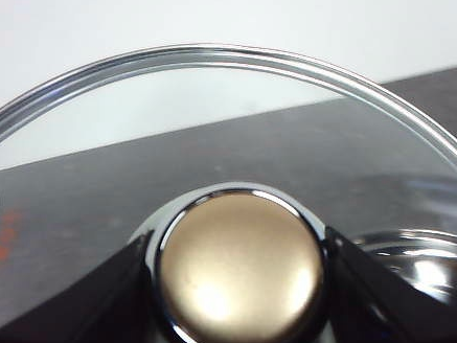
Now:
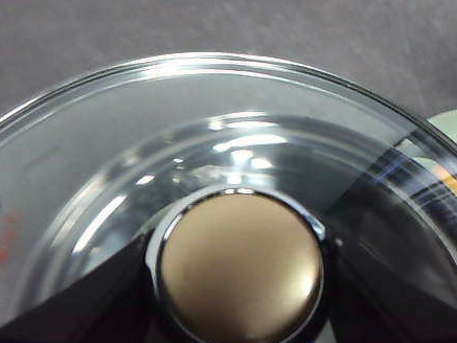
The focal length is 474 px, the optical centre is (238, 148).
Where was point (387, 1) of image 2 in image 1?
out of view
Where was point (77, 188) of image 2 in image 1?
hidden
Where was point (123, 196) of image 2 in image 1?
hidden
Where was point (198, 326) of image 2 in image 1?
moved
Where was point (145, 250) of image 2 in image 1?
on the gripper
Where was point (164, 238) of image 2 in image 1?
moved
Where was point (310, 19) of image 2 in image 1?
out of view
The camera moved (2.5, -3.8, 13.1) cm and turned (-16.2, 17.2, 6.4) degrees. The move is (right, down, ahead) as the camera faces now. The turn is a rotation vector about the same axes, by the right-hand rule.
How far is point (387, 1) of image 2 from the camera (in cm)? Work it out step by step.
Match in image 1: out of view, so can't triangulate
Depth by eye ≈ 58.5 cm
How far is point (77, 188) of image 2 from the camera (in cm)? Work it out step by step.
Match in image 1: hidden, so can't triangulate
Depth by eye ≈ 16.9 cm
